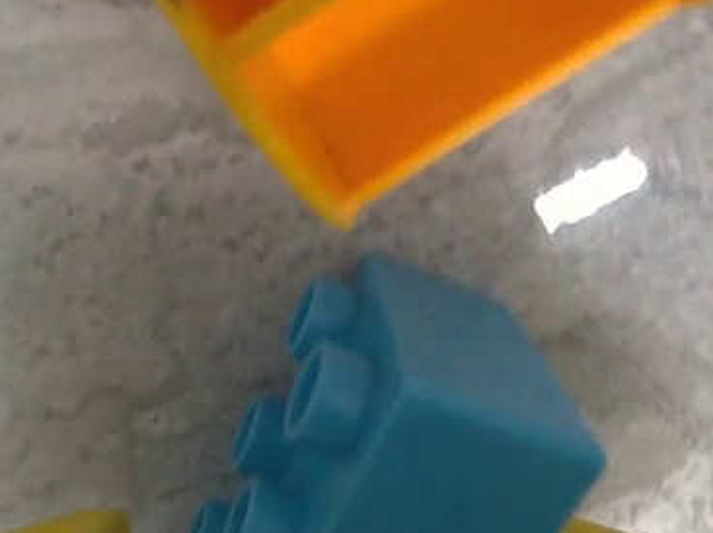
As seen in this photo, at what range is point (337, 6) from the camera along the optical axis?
75mm

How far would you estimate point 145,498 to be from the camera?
0.322ft

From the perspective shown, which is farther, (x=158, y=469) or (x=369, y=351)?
(x=158, y=469)

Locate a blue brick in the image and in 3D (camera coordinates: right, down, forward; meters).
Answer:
(382, 506), at (0.002, 0.020, 0.063)

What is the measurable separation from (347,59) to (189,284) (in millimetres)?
32

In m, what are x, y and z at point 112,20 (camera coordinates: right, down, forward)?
(-0.025, -0.025, 0.077)

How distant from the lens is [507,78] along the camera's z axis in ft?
0.201

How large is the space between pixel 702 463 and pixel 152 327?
7.4 cm

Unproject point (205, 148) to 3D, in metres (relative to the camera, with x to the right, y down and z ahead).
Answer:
(-0.017, -0.013, 0.083)

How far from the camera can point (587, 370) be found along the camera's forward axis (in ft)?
0.319

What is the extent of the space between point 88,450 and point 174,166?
3.9 cm

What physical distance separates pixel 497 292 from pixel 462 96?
0.035 metres

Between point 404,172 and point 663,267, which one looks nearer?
point 404,172

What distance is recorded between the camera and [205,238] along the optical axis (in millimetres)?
86

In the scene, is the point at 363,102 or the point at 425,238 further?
the point at 425,238

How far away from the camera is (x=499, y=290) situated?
0.092 metres

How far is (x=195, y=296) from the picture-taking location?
3.50 inches

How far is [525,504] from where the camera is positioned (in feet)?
0.212
